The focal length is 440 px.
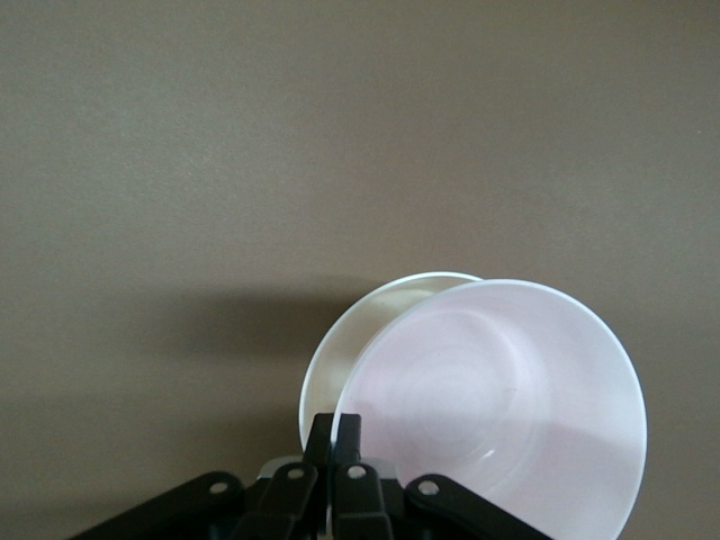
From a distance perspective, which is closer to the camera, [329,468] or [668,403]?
[329,468]

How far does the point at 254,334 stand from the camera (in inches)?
8.36

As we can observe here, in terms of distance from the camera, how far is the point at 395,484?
0.398ft

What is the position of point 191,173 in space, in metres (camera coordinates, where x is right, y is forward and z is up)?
(-0.078, 0.198, 0.046)

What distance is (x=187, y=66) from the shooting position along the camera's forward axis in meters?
0.193

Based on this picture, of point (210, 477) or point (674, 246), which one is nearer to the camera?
point (210, 477)

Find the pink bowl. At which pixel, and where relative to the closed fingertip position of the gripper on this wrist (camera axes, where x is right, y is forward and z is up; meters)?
(494,405), offset (0.070, 0.036, 0.002)

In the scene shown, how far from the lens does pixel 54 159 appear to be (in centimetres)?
18.6

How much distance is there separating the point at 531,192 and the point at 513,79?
0.060m

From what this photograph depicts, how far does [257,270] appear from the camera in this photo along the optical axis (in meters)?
0.209

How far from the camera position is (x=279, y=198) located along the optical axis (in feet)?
0.683

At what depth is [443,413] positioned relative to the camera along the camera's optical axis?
19.7 cm

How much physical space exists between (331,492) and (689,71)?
0.296m

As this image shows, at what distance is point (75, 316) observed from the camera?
0.639ft

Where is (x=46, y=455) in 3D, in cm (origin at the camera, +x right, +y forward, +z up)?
(-14.5, 19.8, -8.3)

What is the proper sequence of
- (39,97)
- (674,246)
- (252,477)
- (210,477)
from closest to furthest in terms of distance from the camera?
(210,477), (39,97), (252,477), (674,246)

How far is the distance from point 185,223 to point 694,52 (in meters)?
0.296

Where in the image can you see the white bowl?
[388, 309]

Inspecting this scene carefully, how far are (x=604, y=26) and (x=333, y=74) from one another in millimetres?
154
